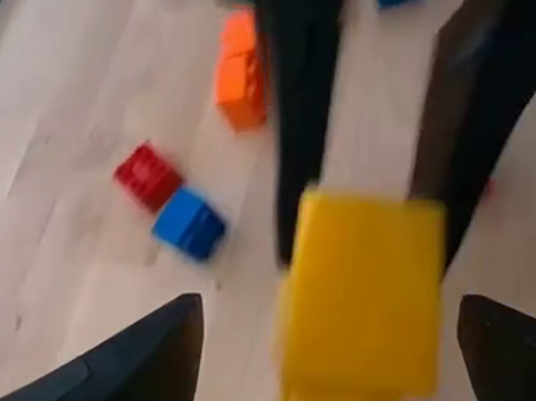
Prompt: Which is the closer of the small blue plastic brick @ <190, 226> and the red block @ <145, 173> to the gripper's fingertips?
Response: The small blue plastic brick

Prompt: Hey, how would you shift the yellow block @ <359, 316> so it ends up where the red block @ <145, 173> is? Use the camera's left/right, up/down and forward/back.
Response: 9.9 cm left, 5.5 cm up, 21.1 cm forward

